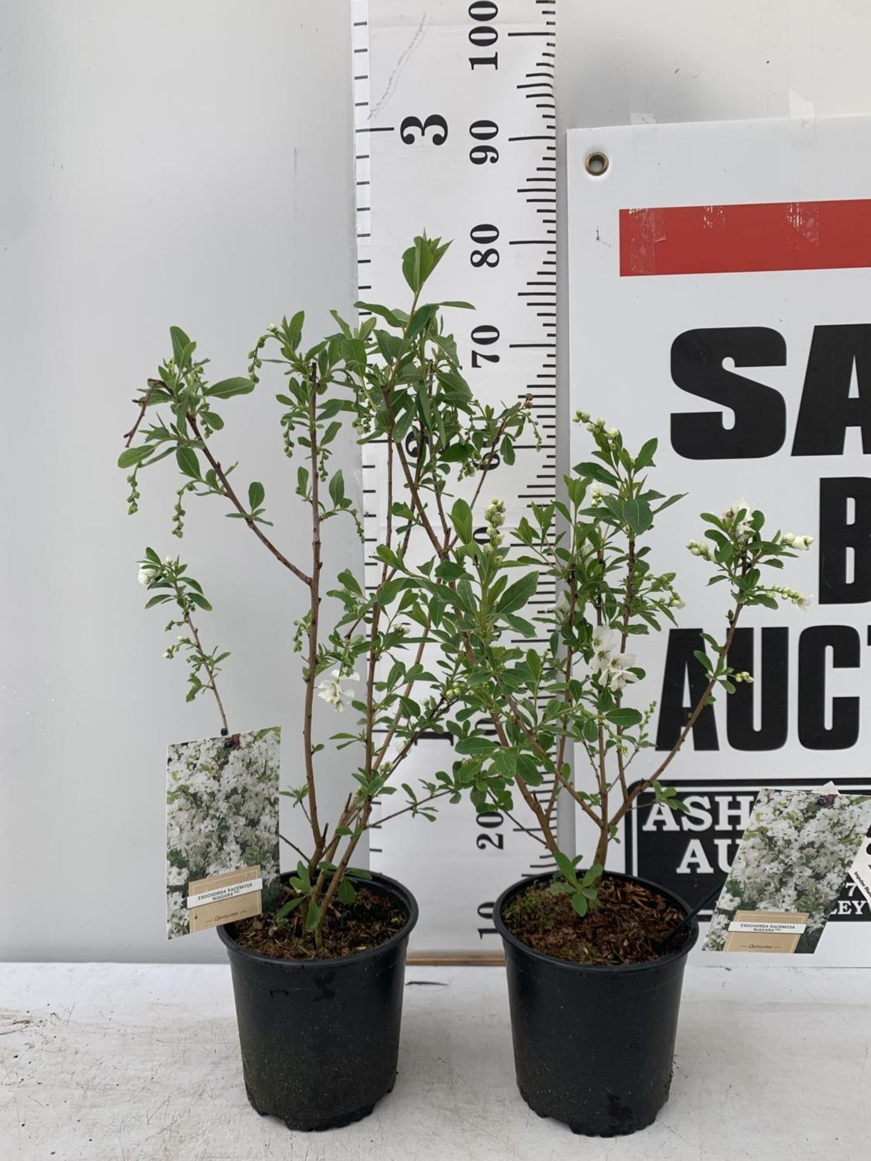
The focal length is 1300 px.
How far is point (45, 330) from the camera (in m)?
1.394
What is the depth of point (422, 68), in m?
1.328
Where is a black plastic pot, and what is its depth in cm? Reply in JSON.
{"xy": [594, 1030], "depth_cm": 113.2}
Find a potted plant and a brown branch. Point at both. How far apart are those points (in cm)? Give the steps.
Potted plant: pixel (342, 661), depth: about 114.7 cm
Brown branch: pixel (313, 617), depth: about 116.6 cm
Offset in the image plane: about 4.7 cm
Depth offset = 116.6 - 114.7 = 1.9 cm
Straight-line distance = sqrt(offset in the image plane^2 + depth offset^2) = sqrt(4.7^2 + 1.9^2) = 5.1 cm
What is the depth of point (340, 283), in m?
1.377
